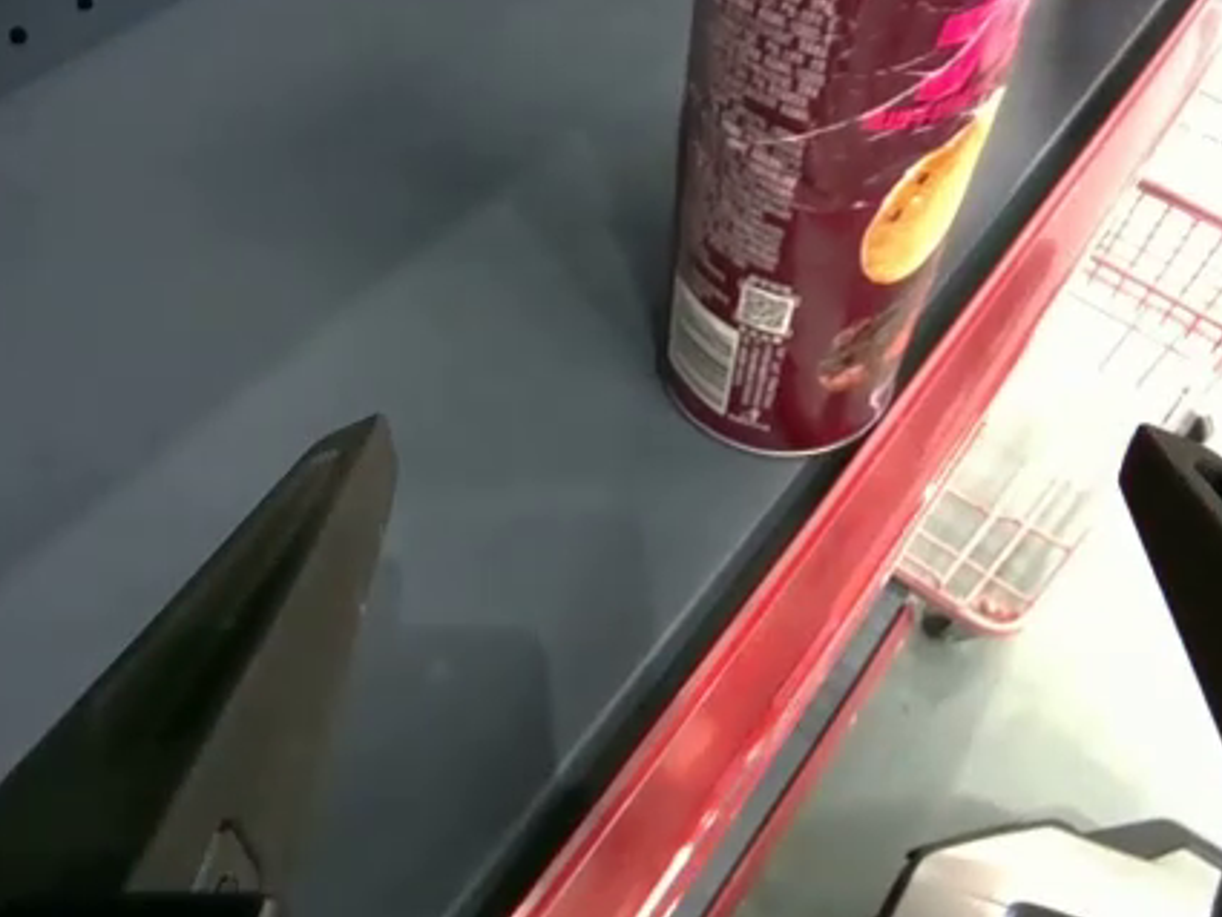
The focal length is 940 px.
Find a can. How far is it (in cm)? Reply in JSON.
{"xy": [852, 53], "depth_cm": 16.6}
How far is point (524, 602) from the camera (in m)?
0.23
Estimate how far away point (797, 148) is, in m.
0.18
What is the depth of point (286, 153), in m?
0.30
